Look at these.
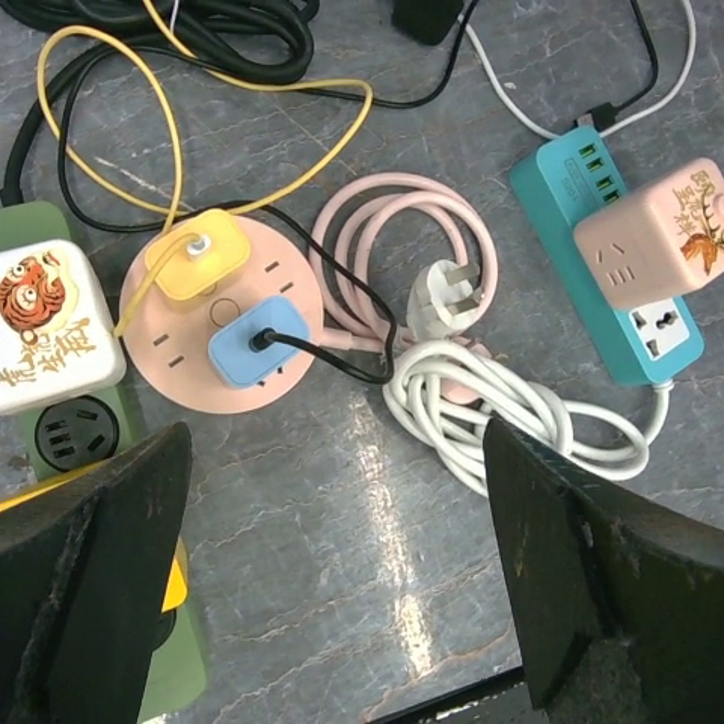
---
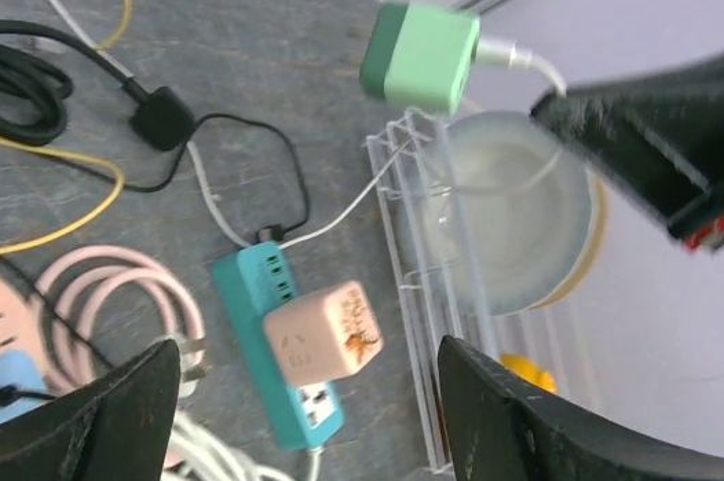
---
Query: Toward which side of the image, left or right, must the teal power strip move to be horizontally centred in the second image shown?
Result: Right.
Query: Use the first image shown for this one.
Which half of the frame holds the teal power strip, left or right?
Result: Right.
